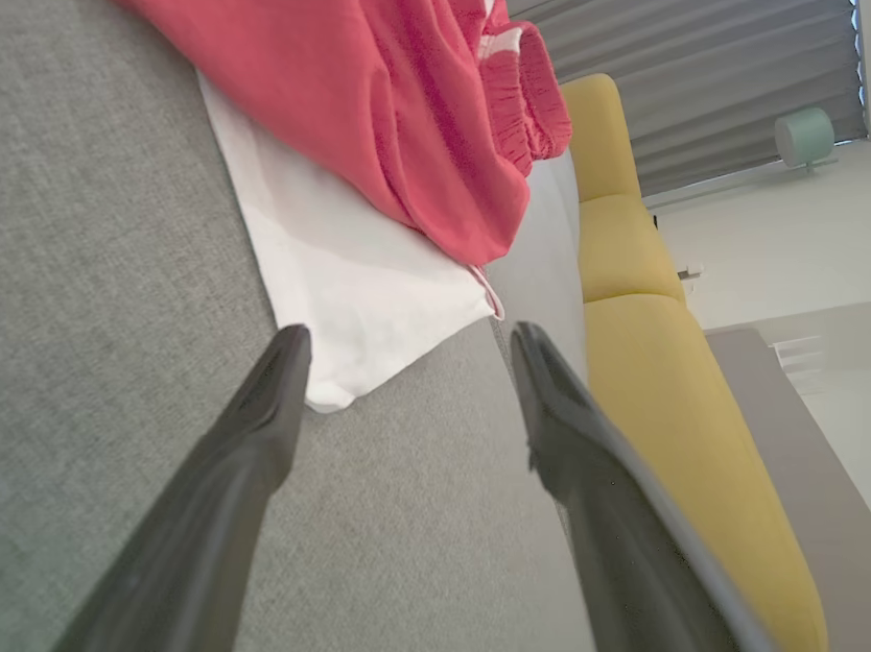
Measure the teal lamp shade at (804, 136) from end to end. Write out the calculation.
Real size ≈ 29.8 cm
Edge pixels: (796, 111), (813, 163)
Apparent size = √((813 - 796)² + (163 - 111)²) = 55 px
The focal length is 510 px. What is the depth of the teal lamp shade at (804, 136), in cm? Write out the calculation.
Distance from the camera = focal length · real size / apparent size = 510 · 29.8 / 55 = 276.3 cm
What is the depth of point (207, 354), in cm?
14.8
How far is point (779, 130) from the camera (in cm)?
285.3
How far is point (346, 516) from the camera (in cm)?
18.7
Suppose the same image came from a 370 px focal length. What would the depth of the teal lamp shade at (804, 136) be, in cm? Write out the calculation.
Distance from the camera = focal length · real size / apparent size = 370 · 29.8 / 55 = 200.5 cm
